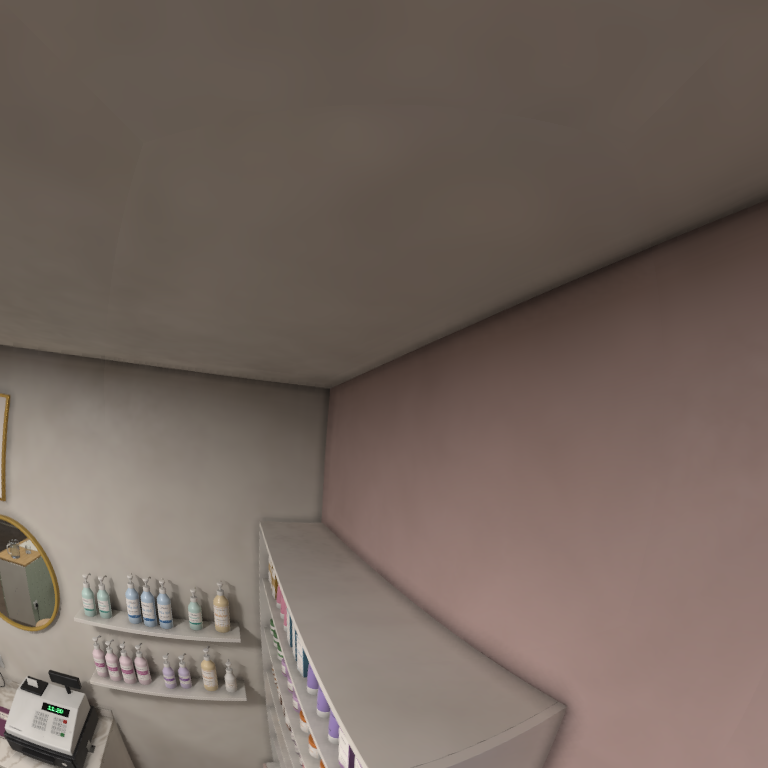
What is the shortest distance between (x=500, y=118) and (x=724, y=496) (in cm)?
36.4

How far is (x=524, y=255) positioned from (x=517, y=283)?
0.246 feet

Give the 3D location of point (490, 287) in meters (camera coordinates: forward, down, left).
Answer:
(0.466, -0.134, -0.147)

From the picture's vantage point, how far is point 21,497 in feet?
2.825

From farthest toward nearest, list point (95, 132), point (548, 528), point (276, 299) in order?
point (276, 299), point (548, 528), point (95, 132)

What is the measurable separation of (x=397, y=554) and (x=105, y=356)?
1229 millimetres

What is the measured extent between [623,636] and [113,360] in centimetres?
163.3

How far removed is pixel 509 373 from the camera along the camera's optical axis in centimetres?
51.4

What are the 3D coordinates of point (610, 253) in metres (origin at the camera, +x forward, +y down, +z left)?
(0.332, -0.150, -0.260)

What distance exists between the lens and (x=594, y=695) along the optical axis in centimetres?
25.2

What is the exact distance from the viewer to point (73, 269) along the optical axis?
39.7 cm

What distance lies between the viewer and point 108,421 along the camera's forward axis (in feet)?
3.583

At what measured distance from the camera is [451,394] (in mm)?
654

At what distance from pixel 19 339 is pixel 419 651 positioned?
1559mm

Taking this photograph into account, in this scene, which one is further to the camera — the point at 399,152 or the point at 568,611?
the point at 568,611

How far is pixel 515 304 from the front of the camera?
1.682ft

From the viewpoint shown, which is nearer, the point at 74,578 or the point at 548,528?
the point at 548,528

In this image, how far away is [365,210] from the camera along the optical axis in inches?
12.53

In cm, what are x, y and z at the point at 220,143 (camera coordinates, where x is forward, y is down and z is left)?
(21.9, -19.3, 13.1)

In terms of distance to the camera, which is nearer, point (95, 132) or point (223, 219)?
point (95, 132)

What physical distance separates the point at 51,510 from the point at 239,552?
83.9 centimetres

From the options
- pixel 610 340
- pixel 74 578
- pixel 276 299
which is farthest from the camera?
pixel 74 578

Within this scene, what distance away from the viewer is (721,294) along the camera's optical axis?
22.3cm
